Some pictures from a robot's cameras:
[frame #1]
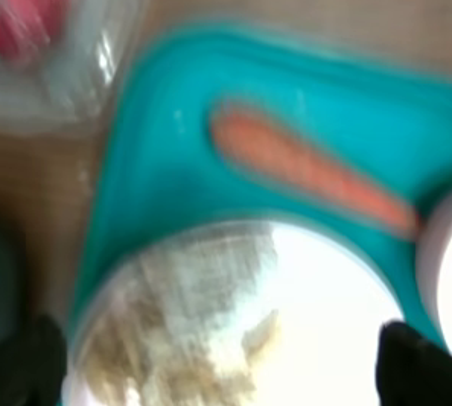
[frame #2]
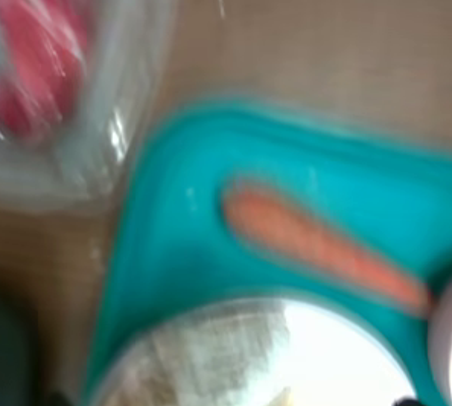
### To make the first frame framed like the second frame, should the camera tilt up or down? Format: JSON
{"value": "up"}

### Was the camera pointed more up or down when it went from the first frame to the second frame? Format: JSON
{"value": "up"}

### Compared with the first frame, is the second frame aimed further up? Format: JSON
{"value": "yes"}

